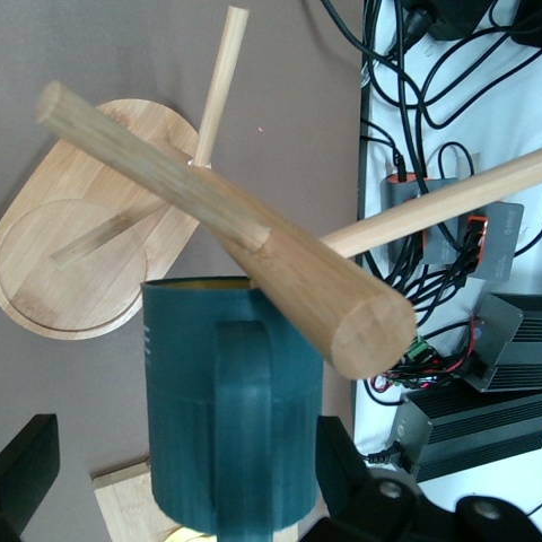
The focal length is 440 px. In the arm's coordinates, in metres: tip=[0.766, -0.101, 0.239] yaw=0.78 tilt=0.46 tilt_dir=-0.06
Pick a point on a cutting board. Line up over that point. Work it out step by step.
Cutting board: pixel (71, 192)
Spot straight below the gripper: (187, 441)
Offset right in the picture: about -0.026 m
Offset up in the picture: about 0.045 m
Picture right, in the arm's axes = (cos(yaw), sin(yaw)) = (cos(0.78), sin(0.78)) = (0.711, 0.703)
Picture up, in the arm's axes = (-sin(yaw), cos(yaw)) = (-0.703, 0.711)
Move = offset right * picture right + offset up * picture up = -0.026 * (0.711, 0.703) + 0.045 * (-0.703, 0.711) = (-0.050, 0.014) m
Target = tip + move = (0.766, -0.101) + (-0.050, 0.014) = (0.716, -0.087) m
Length of the move = sqrt((-0.050)^2 + 0.014^2) = 0.052 m
Lined up before the move (within 0.02 m)? 0.052 >= 0.02, so no
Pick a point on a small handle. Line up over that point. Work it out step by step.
Small handle: pixel (242, 426)
Spot straight below the gripper: (187, 441)
Offset right in the picture: about 0.013 m
Offset up in the picture: about 0.022 m
Picture right, in the arm's axes = (cos(yaw), sin(yaw)) = (cos(0.78), sin(0.78)) = (0.711, 0.703)
Picture up, in the arm's axes = (-sin(yaw), cos(yaw)) = (-0.703, 0.711)
Move = offset right * picture right + offset up * picture up = 0.013 * (0.711, 0.703) + 0.022 * (-0.703, 0.711) = (-0.006, 0.025) m
Target = tip + move = (0.766, -0.101) + (-0.006, 0.025) = (0.760, -0.076) m
Length of the move = sqrt((-0.006)^2 + 0.025^2) = 0.026 m
Lined up before the move (within 0.02 m)? 0.026 >= 0.02, so no
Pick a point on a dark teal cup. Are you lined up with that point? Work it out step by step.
Dark teal cup: pixel (235, 375)
Spot straight below the gripper: (187, 441)
Offset right in the picture: about 0.014 m
Offset up in the picture: about 0.038 m
Picture right, in the arm's axes = (cos(yaw), sin(yaw)) = (cos(0.78), sin(0.78)) = (0.711, 0.703)
Picture up, in the arm's axes = (-sin(yaw), cos(yaw)) = (-0.703, 0.711)
Move = offset right * picture right + offset up * picture up = 0.014 * (0.711, 0.703) + 0.038 * (-0.703, 0.711) = (-0.017, 0.037) m
Target = tip + move = (0.766, -0.101) + (-0.017, 0.037) = (0.749, -0.064) m
Length of the move = sqrt((-0.017)^2 + 0.037^2) = 0.041 m
Lined up (within 0.02 m)? 0.041 >= 0.02, so no
